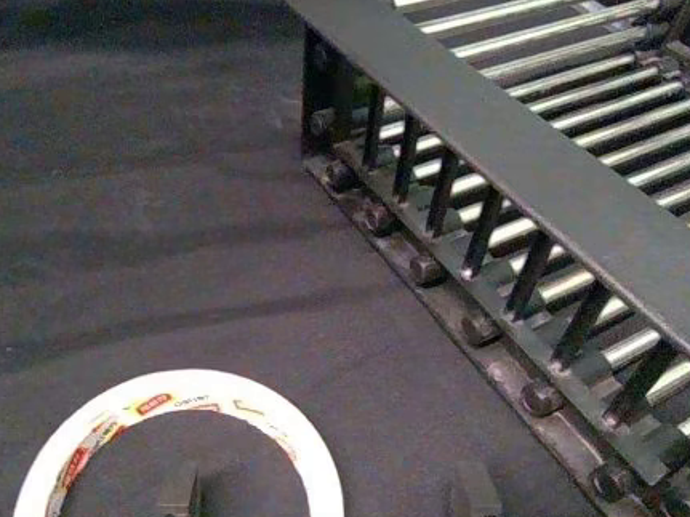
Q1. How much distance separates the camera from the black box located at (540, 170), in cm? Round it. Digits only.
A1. 16

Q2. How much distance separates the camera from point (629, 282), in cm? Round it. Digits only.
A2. 14

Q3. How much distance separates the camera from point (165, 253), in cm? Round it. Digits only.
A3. 25

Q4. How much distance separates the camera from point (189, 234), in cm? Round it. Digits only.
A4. 26

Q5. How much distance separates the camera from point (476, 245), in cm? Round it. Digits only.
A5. 21

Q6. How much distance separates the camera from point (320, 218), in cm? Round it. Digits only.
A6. 27

